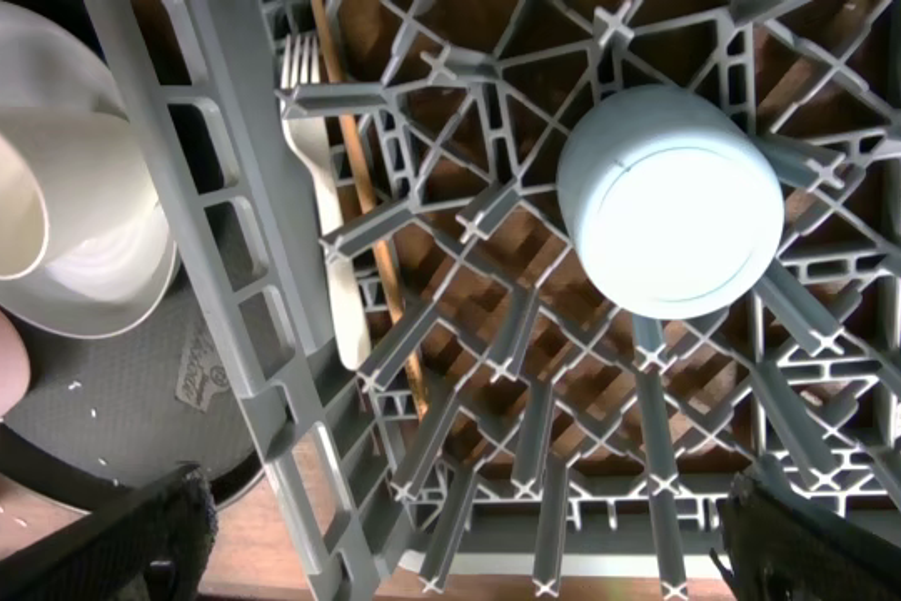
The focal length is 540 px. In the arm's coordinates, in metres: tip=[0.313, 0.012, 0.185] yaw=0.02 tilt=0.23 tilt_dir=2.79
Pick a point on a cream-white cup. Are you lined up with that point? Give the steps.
Cream-white cup: at (47, 161)
Going straight down, the gripper lands at: (550, 242)
Offset right in the picture ≈ -0.210 m
Offset up in the picture ≈ 0.042 m
Picture right, in the arm's axes = (cos(yaw), sin(yaw)) = (cos(0.02), sin(0.02)) = (1.000, 0.020)
Picture up, in the arm's axes = (-sin(yaw), cos(yaw)) = (-0.020, 1.000)
Move = offset right · picture right + offset up · picture up = -0.210 · (1.000, 0.020) + 0.042 · (-0.020, 1.000) = (-0.211, 0.038) m
New position = tip + move = (0.313, 0.012) + (-0.211, 0.038) = (0.102, 0.050) m
Distance to move = √((-0.211)² + 0.038²) = 0.214 m
Lined up (within 0.02 m)? 0.214 ≥ 0.02, so no
